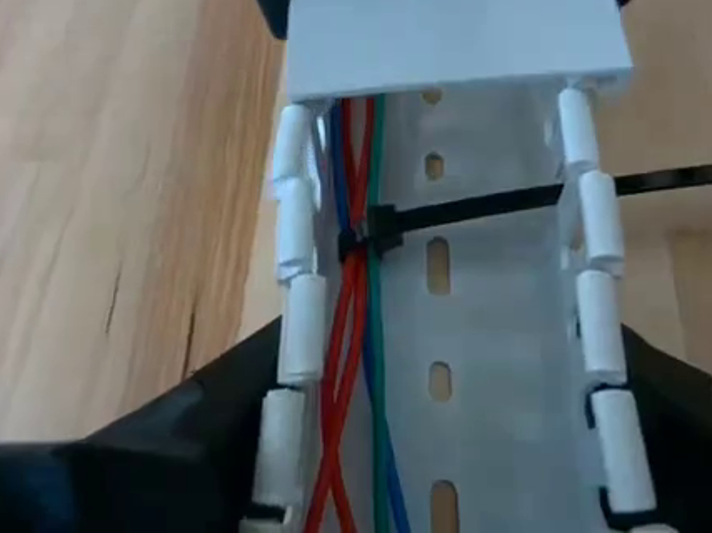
Question: If objects in the photo were listed from top to bottom, which of the black ziptie @ [512, 199] or the pale grey slotted duct @ [489, 317] would come later?
Answer: the pale grey slotted duct

Question: To drag the pale grey slotted duct @ [489, 317] away from the centre of the photo, which way should it be pulled, left or right?
Answer: right

Question: Scanning the photo from top to bottom, which of the black ziptie @ [512, 199] or the pale grey slotted duct @ [489, 317] would you reach first?
Answer: the black ziptie

